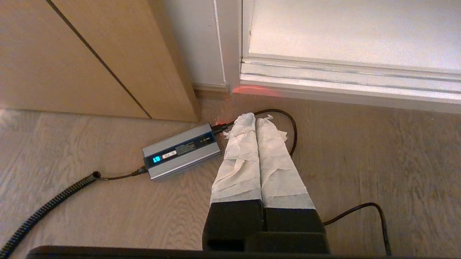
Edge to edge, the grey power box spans 106mm.
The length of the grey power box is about 220mm.
